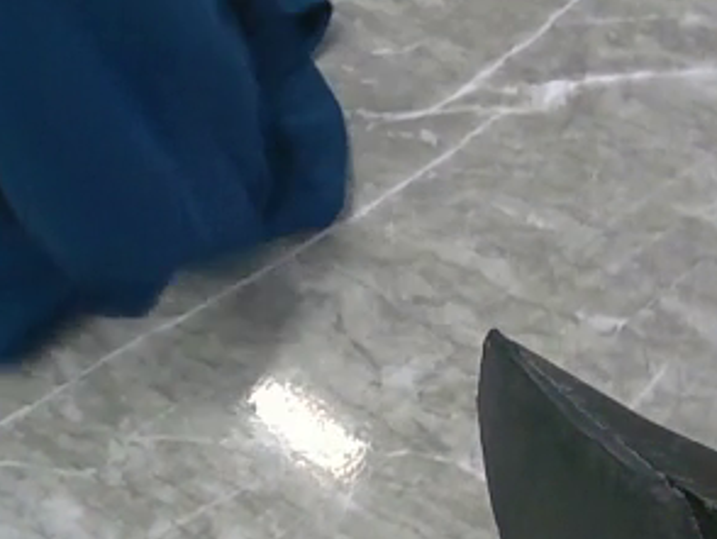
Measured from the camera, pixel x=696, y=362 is 361mm away.
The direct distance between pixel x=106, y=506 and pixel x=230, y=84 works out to 167mm.
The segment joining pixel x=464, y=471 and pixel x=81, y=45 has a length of 199mm.
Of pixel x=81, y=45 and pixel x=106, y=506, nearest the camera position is pixel x=81, y=45.
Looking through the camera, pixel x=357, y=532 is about 348mm away.
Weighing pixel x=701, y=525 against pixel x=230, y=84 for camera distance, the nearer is pixel x=701, y=525.
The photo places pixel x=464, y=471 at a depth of 353mm.
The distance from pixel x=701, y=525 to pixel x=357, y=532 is 276mm.
